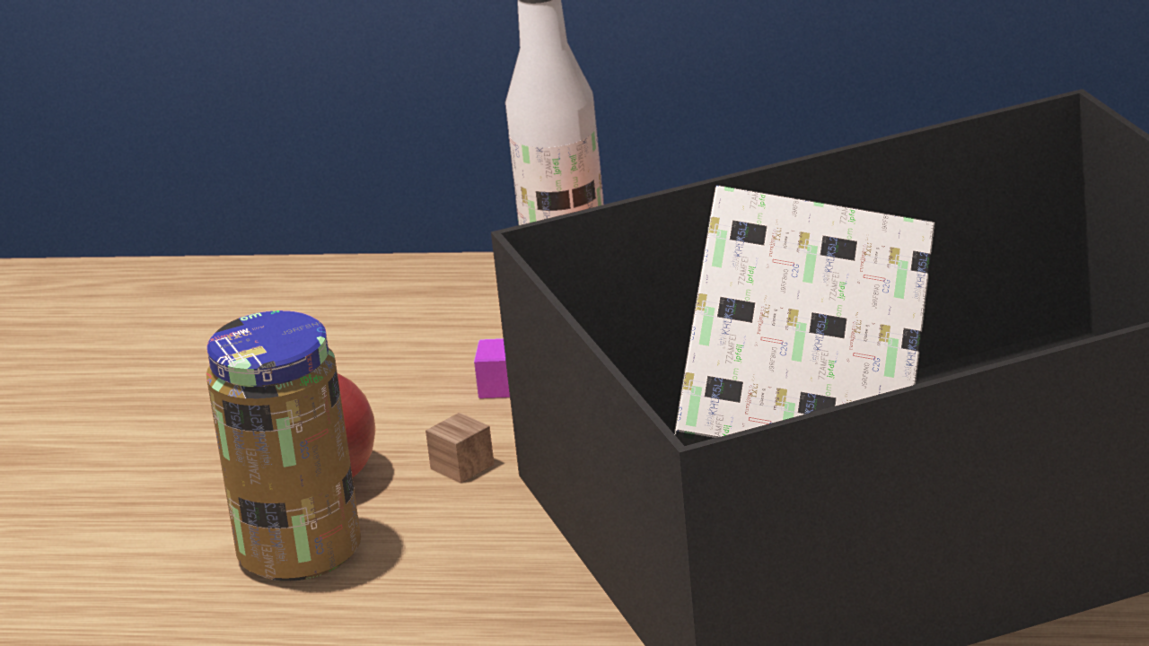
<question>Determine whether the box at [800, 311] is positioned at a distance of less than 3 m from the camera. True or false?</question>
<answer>True.</answer>
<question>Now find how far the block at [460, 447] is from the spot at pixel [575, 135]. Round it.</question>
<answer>0.3 m.</answer>
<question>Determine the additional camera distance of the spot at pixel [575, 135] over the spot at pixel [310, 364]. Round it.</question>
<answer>0.3 m.</answer>
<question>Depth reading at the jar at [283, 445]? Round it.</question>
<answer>1.7 m.</answer>
